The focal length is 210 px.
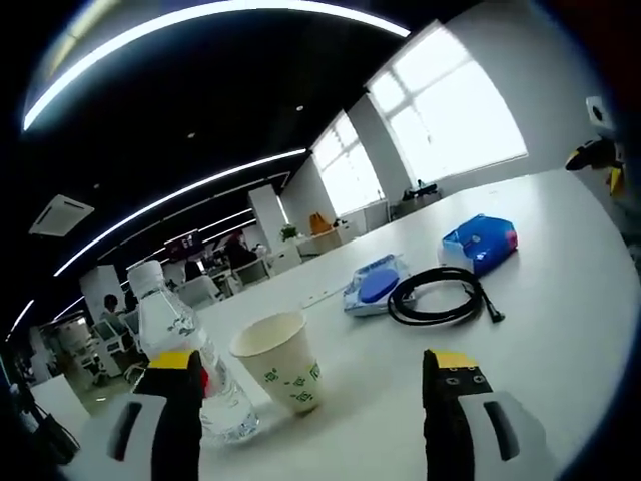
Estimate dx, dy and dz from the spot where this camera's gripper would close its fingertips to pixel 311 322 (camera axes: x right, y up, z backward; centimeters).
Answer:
(-0.6, -6.6, -23.6)

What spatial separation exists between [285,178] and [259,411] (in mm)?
6023

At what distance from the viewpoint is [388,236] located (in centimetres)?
83.6

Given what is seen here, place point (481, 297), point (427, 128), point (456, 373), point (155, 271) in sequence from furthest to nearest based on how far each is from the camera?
1. point (427, 128)
2. point (481, 297)
3. point (155, 271)
4. point (456, 373)

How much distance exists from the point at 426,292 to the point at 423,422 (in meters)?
0.216

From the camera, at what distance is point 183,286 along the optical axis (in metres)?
2.497

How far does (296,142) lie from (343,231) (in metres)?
2.553

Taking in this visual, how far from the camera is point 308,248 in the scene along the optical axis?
350.2 cm

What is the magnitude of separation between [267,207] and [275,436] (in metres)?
5.492

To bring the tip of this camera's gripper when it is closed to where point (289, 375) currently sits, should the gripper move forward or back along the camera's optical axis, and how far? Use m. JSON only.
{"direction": "forward", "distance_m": 0.026}

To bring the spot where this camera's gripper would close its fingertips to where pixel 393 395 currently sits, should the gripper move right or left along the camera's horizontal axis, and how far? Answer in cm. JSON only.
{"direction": "right", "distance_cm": 6.7}

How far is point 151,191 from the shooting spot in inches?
129.96

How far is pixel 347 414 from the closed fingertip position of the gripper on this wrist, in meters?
0.090

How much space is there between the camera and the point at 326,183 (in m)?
4.616

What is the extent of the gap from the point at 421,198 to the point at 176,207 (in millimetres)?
5054

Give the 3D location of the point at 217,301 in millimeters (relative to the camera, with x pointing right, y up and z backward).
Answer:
(-1310, -609, -2568)

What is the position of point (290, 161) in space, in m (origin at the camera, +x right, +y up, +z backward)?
(-0.661, 2.366, -5.048)

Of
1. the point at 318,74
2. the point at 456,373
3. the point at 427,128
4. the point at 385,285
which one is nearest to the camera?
the point at 456,373

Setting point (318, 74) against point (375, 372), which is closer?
point (375, 372)

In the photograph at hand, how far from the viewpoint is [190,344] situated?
0.131 metres

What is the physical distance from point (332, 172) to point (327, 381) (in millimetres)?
4472

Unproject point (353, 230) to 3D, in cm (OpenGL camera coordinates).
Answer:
(56.8, 37.8, -332.8)

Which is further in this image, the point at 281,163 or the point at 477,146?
the point at 281,163

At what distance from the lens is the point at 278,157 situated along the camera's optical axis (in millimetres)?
4473

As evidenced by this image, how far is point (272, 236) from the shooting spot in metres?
5.250

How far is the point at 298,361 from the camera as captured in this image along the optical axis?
15.5 centimetres

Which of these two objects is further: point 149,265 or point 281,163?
point 281,163
